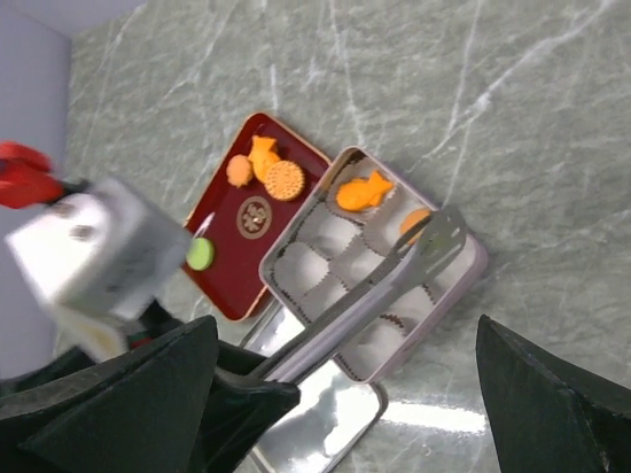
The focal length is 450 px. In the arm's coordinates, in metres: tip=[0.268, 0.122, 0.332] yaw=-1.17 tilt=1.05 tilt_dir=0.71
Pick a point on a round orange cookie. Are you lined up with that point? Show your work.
Round orange cookie: at (286, 178)
Spot straight below the gripper: (517, 321)
Offset right in the image ≈ -0.255 m
Offset up in the image ≈ 0.169 m
Image right, in the arm's axes = (cos(yaw), sin(yaw)) = (cos(-1.17), sin(-1.17)) = (0.390, -0.921)
Image up, in the arm's axes = (-sin(yaw), cos(yaw)) = (0.921, 0.390)
Move = offset right · image right + offset up · image up = -0.255 · (0.390, -0.921) + 0.169 · (0.921, 0.390) = (0.056, 0.301) m
Goal = tip + move = (0.268, 0.122) + (0.056, 0.301) = (0.324, 0.423) m
Length of the move = √(0.056² + 0.301²) = 0.306 m
Lined up (within 0.02 m)? 0.306 ≥ 0.02, so no
